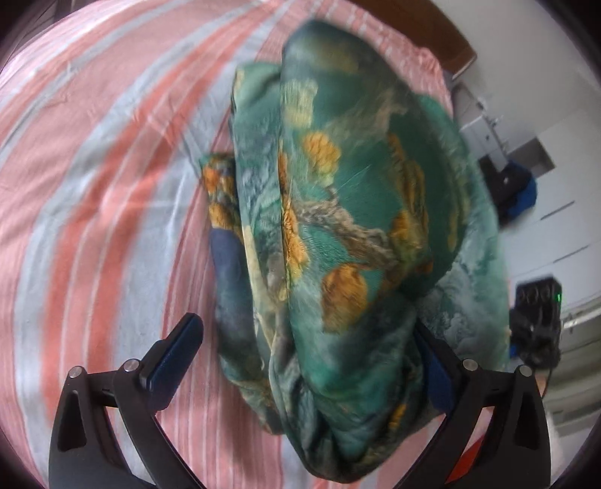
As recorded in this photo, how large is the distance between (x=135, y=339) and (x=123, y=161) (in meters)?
0.114

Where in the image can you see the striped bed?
(93, 188)

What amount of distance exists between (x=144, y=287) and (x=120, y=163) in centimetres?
8.7

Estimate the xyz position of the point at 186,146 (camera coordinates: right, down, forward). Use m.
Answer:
(-0.081, -0.073, 0.140)

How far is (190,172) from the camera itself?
0.138 meters

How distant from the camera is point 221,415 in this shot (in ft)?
0.344

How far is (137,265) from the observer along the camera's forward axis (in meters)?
0.109

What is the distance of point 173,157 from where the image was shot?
0.134 meters

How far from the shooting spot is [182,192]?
0.133m

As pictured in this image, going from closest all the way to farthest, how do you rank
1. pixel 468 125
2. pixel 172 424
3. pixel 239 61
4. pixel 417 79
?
pixel 172 424 < pixel 239 61 < pixel 417 79 < pixel 468 125

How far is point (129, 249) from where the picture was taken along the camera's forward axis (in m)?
0.109

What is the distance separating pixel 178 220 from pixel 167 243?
0.016 m

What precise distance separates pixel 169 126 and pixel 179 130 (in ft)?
0.033

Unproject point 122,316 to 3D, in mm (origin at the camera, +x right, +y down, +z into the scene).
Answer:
(-98, 38, 96)

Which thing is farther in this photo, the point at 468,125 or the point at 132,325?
the point at 468,125

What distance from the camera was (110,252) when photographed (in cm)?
10.1

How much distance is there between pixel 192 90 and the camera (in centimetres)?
15.3

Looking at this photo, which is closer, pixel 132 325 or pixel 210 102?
pixel 132 325
